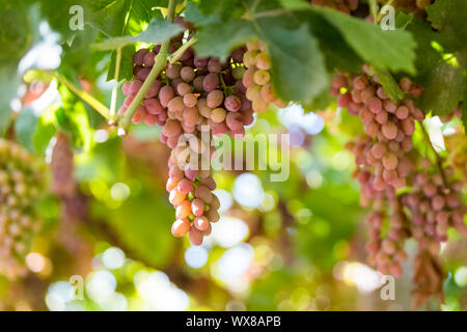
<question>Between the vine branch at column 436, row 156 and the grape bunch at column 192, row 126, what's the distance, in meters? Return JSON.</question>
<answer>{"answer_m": 0.396}</answer>
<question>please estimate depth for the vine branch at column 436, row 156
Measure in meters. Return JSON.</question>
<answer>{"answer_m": 1.178}</answer>
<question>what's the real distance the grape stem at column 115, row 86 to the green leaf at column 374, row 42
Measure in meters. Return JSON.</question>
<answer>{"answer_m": 0.294}</answer>
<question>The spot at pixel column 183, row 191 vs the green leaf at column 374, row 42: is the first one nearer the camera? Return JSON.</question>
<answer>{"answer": false}</answer>
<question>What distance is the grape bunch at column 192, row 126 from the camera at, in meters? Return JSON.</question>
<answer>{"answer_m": 0.954}</answer>
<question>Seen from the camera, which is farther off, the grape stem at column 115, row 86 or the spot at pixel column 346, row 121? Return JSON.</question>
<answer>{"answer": "spot at pixel column 346, row 121"}</answer>
